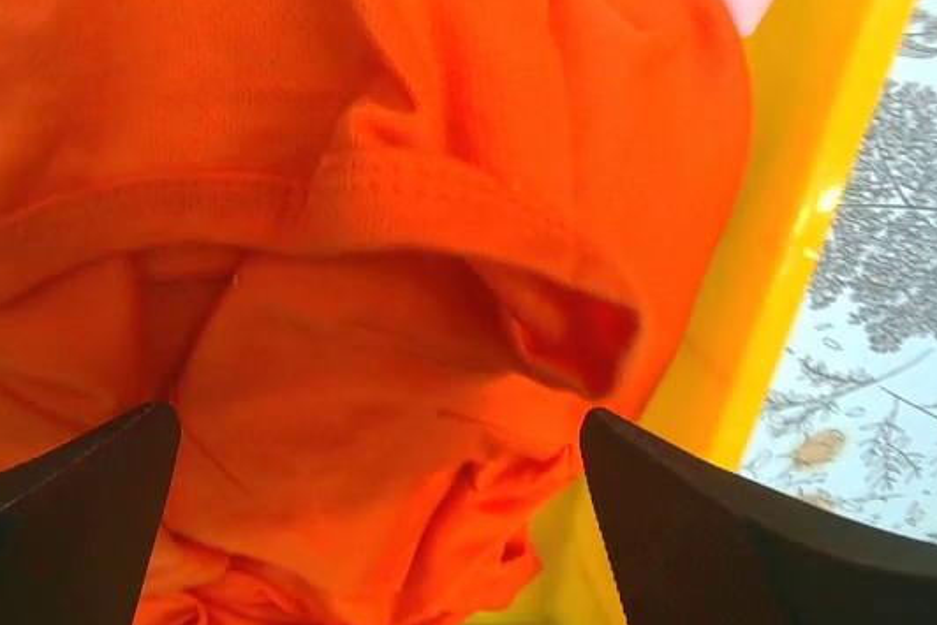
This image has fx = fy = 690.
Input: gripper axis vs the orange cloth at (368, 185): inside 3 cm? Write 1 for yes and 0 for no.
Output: 0
